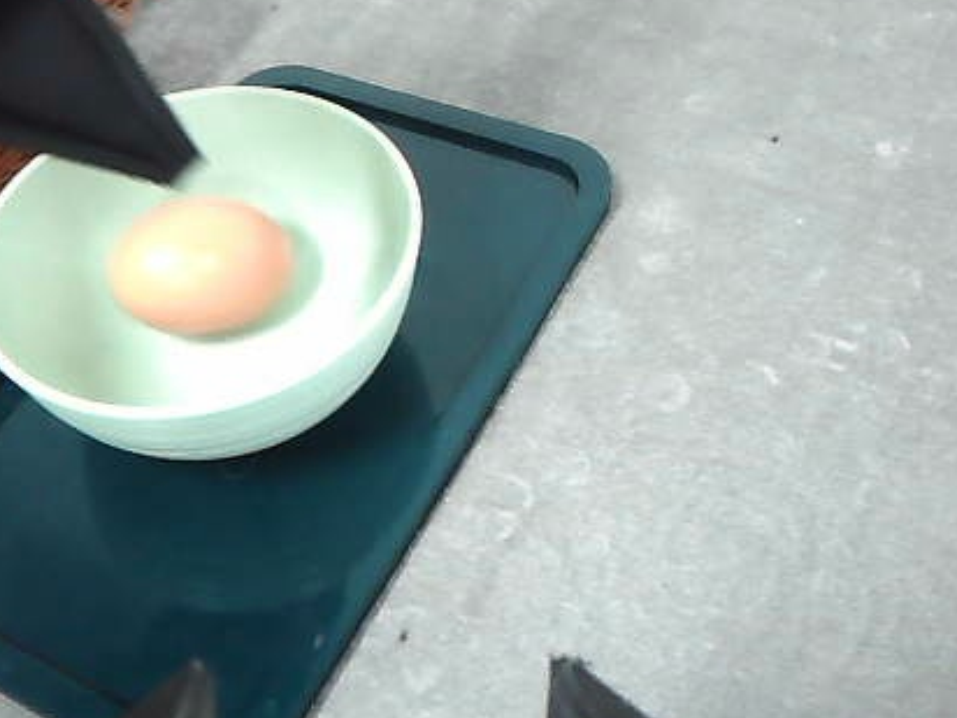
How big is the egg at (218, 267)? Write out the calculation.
Physical size ≈ 6.0 cm
Opposite edges: (108, 267), (293, 267)
Apparent size = 293 − 108 = 185 px
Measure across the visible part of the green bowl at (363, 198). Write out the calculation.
Physical size ≈ 12.7 cm
Opposite edges: (3, 373), (415, 180)
Apparent size = √((415 − 3)² + (373 − 180)²) = 455 px
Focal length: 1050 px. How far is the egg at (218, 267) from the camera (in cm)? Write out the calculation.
Depth = focal length × physical size ÷ apparent size = 1050 × 6.0 ÷ 185 = 34.1 cm
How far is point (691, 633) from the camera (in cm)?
28.9
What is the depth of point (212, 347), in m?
0.34
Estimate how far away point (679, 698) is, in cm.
28.0
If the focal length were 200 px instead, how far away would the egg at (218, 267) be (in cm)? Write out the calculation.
Depth = focal length × physical size ÷ apparent size = 200 × 6.0 ÷ 185 = 6.5 cm
